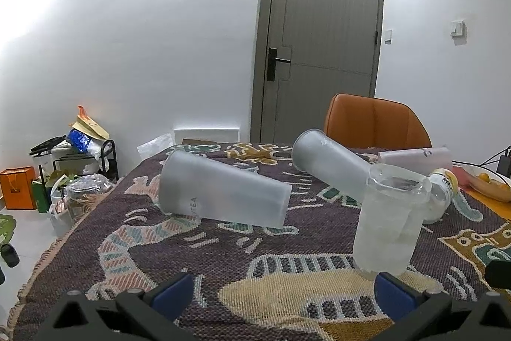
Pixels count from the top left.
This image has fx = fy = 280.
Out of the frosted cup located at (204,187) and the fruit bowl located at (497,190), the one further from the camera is the fruit bowl.
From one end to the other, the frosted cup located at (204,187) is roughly 15 centimetres.
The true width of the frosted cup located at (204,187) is 7 centimetres.
